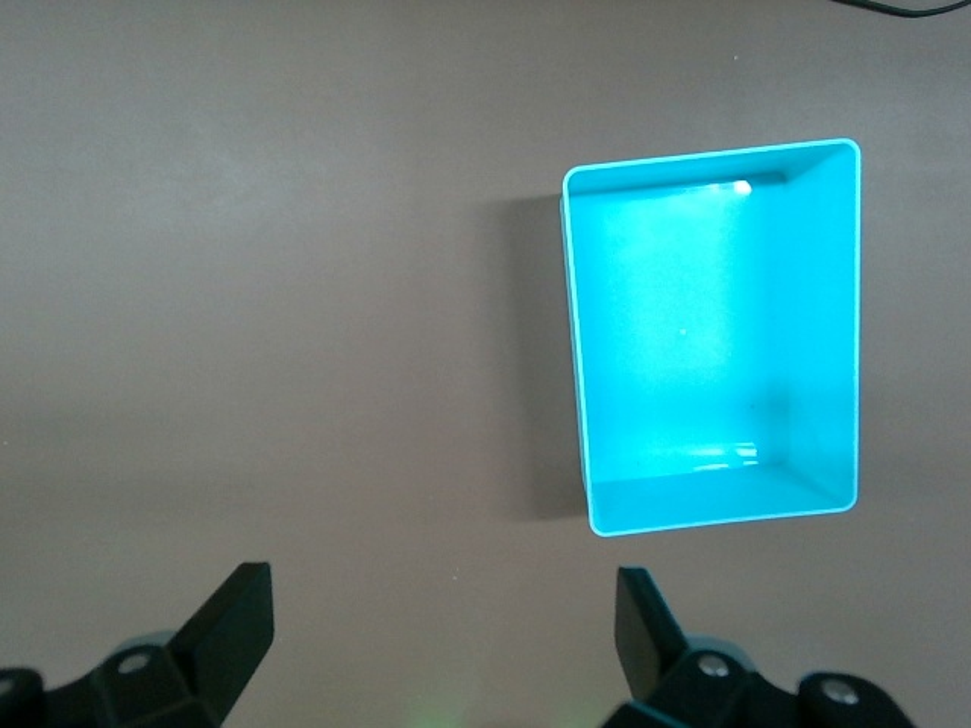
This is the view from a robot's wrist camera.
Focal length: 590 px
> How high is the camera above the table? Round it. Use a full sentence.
The camera is 60 cm above the table.
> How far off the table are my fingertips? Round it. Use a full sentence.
The tool tip's height over the table is 45 cm.
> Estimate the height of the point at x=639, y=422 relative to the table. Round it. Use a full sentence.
Measured up from the table, the point at x=639, y=422 is at 0 cm.
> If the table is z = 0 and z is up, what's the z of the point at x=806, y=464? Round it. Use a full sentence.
Measured up from the table, the point at x=806, y=464 is at 3 cm.
